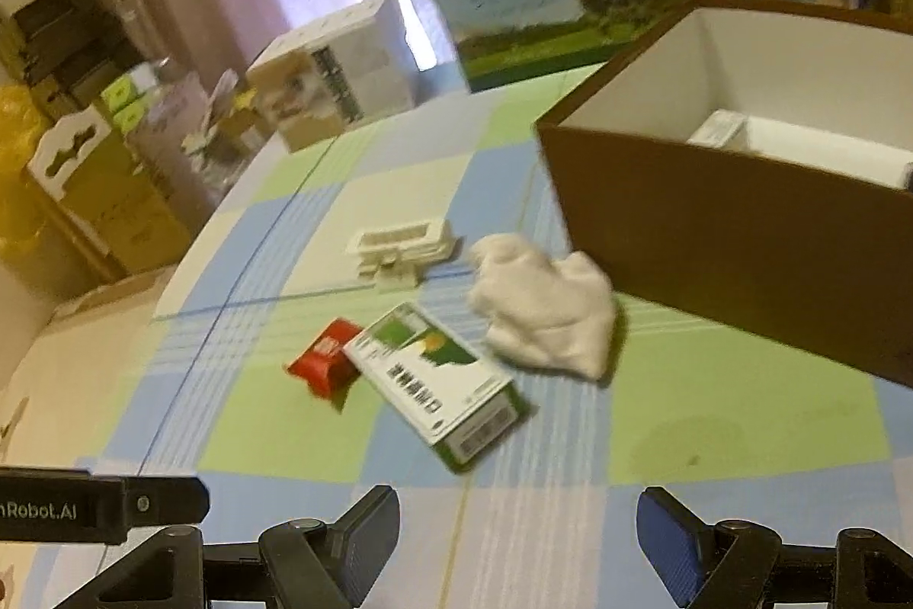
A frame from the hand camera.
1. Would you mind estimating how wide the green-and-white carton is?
0.054 m.
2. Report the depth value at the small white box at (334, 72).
0.587 m.
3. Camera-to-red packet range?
0.363 m.
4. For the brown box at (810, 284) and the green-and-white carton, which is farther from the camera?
The green-and-white carton.
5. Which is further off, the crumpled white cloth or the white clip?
The white clip.
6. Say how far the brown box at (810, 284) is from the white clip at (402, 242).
0.287 m.
